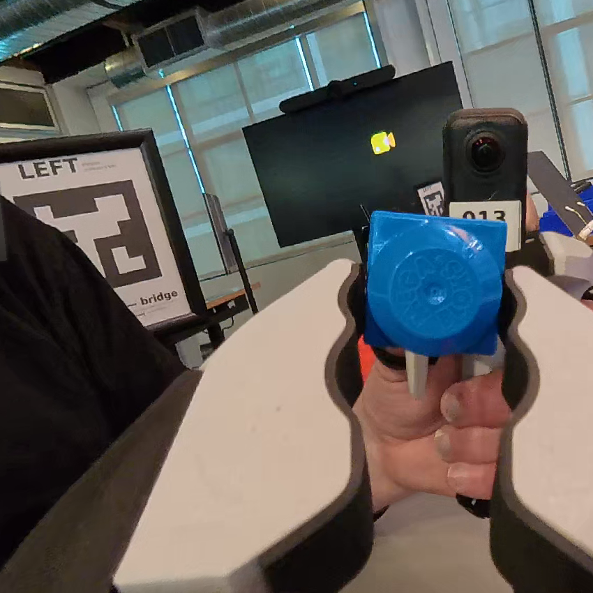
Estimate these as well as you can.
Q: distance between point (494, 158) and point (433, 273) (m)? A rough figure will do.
0.20
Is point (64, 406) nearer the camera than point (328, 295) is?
Nope.
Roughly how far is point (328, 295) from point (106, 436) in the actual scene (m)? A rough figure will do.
0.34
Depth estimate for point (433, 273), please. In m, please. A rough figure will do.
0.11
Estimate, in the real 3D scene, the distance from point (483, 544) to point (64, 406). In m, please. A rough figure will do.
0.28
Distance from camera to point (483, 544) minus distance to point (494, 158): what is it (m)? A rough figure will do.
0.06
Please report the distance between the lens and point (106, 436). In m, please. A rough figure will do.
0.42
